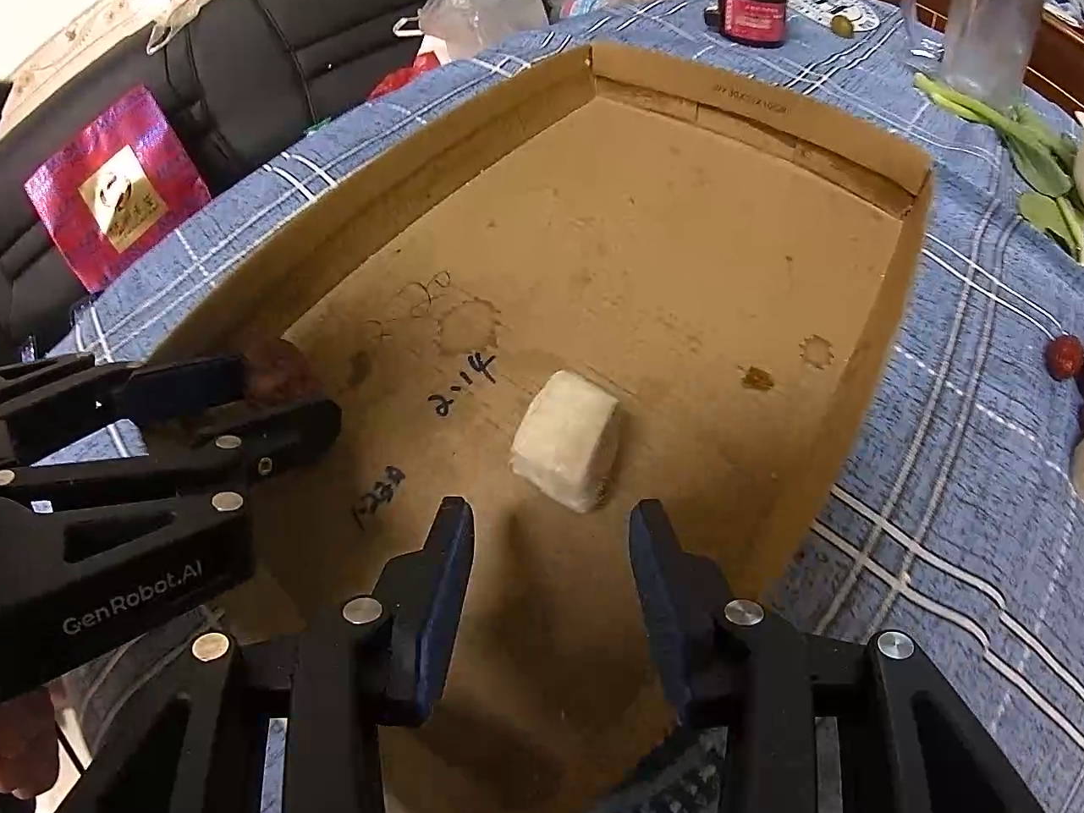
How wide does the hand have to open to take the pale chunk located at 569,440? ~2.8 centimetres
